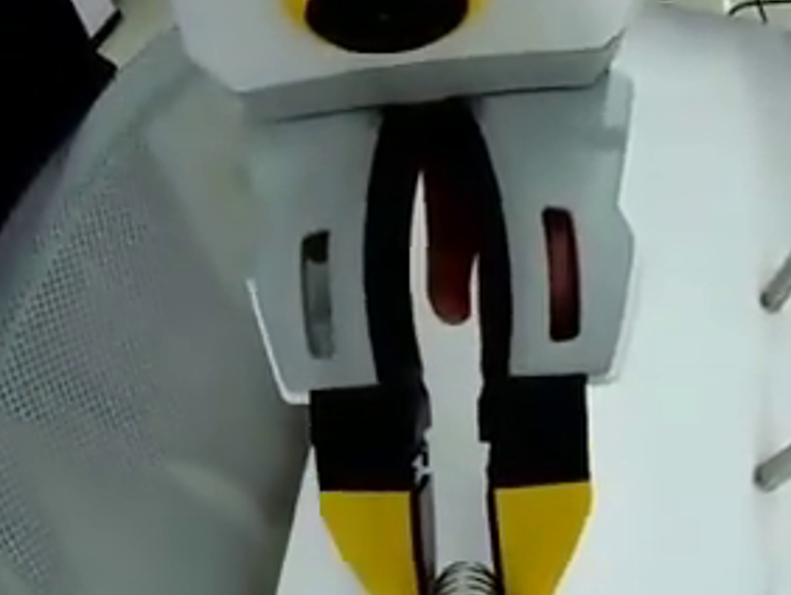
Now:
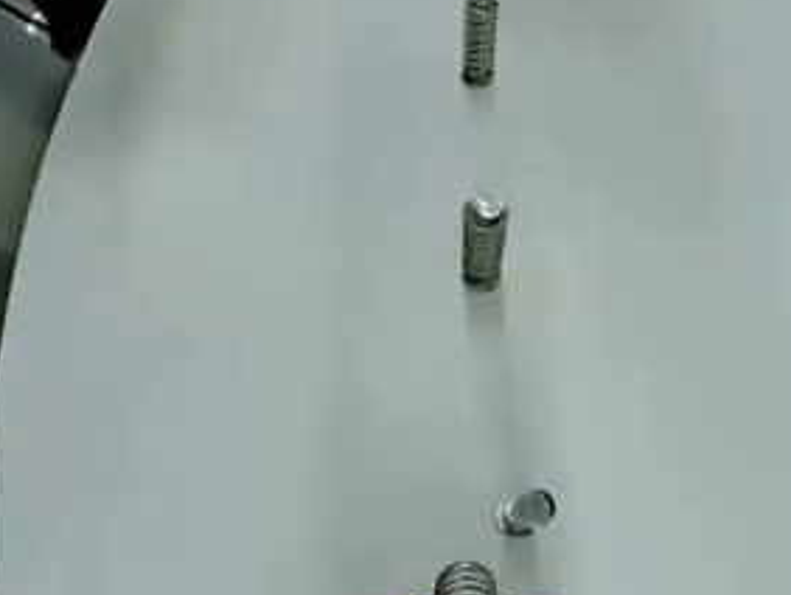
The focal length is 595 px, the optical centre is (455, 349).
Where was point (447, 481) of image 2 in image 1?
out of view
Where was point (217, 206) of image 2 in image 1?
hidden
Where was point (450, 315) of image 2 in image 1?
[739, 501]
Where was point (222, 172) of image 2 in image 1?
hidden
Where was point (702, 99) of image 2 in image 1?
out of view
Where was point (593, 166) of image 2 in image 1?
out of view
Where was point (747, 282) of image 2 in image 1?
out of view
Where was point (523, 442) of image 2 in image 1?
out of view
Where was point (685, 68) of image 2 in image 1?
out of view
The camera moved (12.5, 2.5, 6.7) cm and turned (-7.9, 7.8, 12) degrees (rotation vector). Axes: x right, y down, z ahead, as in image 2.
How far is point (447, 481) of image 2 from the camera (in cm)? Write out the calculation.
In image 1: out of view, so can't triangulate
Estimated depth ≈ 22.6 cm
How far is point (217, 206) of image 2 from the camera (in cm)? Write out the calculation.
In image 1: hidden, so can't triangulate
Estimated depth ≈ 26.6 cm
